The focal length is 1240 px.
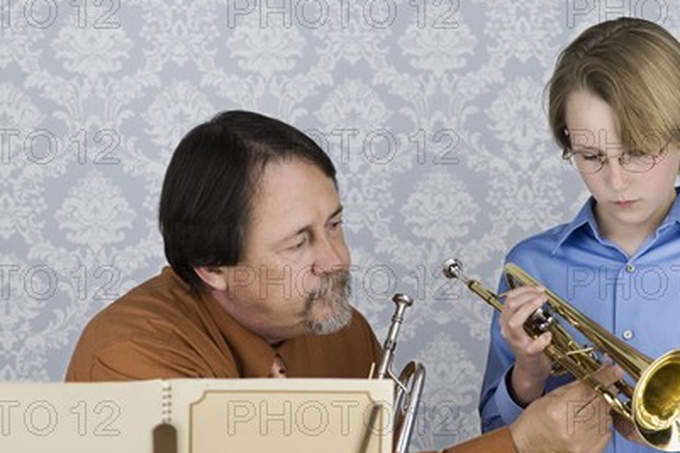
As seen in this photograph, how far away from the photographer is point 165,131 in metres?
3.06

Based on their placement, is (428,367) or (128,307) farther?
(428,367)

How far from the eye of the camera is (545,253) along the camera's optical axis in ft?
6.98

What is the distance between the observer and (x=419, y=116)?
9.89ft

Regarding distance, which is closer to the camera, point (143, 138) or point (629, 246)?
point (629, 246)

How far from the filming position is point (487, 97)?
9.86 ft

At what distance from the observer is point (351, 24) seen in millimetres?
3017

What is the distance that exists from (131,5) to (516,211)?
107 cm

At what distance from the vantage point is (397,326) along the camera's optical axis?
2.05m

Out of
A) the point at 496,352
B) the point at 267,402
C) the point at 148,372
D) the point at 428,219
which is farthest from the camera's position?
the point at 428,219

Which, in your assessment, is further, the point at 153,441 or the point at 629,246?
the point at 629,246

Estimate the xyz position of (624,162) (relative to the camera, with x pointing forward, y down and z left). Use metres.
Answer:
(1.91, -0.10, -0.44)

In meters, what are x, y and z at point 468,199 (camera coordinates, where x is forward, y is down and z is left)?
(3.03, -0.07, -0.32)

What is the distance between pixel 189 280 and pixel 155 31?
3.66ft

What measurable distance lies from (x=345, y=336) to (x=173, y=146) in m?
0.94

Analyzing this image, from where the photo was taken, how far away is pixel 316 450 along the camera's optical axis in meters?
1.38

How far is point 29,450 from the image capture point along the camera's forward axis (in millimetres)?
1373

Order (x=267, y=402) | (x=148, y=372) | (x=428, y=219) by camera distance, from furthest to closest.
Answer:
(x=428, y=219) > (x=148, y=372) > (x=267, y=402)

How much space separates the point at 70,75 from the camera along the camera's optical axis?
306 centimetres

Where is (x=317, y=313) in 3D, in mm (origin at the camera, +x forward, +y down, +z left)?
(2001, 139, 35)

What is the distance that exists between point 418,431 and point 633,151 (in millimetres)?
1347

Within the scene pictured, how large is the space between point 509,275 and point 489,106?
1.04 meters

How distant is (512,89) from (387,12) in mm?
359
